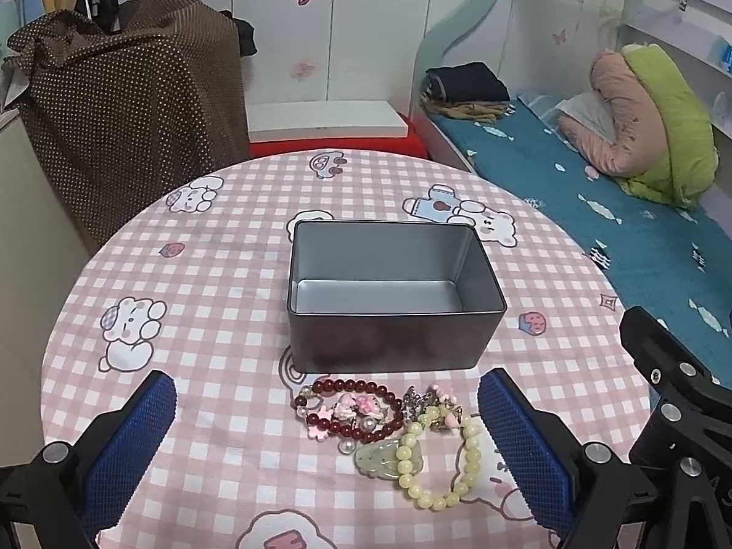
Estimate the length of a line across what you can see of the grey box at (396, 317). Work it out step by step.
True span ≈ 11.8 cm
Edge pixels: (396, 371), (397, 221)
Apparent span = √((397 − 396)² + (371 − 221)²) = 150 px
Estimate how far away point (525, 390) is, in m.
0.263
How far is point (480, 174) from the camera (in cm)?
112.2
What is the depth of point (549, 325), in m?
0.310
